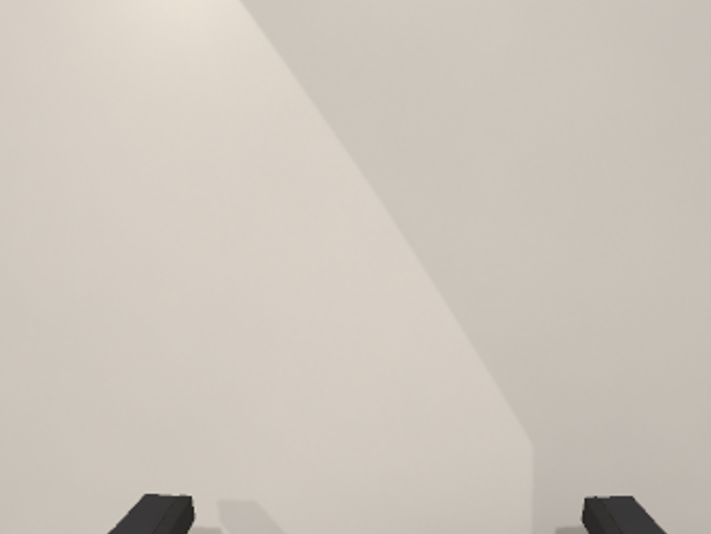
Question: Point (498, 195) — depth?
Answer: Around 9 centimetres.

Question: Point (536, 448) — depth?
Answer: Around 10 centimetres.

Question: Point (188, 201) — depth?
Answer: Around 10 centimetres.

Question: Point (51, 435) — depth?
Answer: Around 10 centimetres.

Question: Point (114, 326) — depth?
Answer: Around 10 centimetres.

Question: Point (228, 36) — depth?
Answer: Around 9 centimetres.

